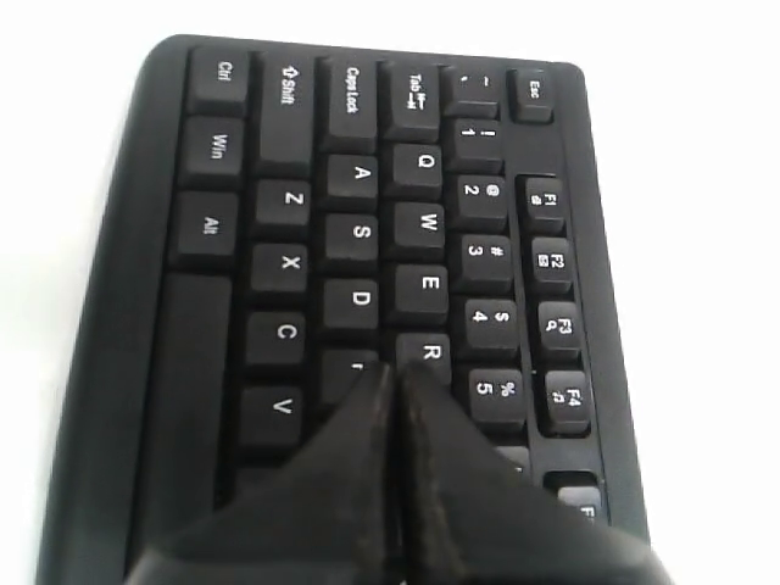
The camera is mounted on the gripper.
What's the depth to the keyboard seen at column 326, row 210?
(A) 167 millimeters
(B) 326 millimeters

(A)

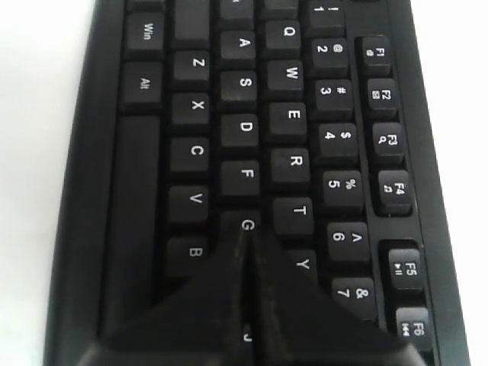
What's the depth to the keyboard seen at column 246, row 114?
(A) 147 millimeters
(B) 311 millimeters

(A)

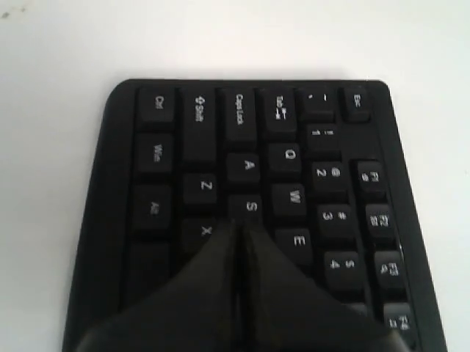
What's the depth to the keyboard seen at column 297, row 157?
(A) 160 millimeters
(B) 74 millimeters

(A)

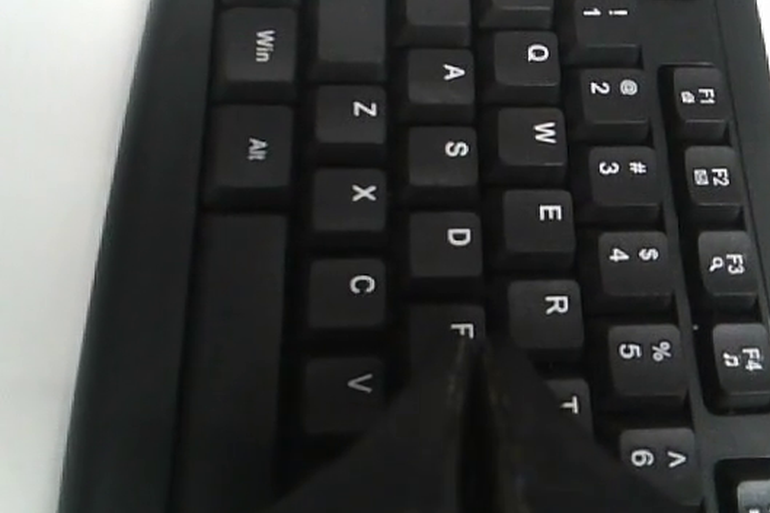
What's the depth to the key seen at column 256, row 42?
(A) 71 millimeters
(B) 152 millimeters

(B)

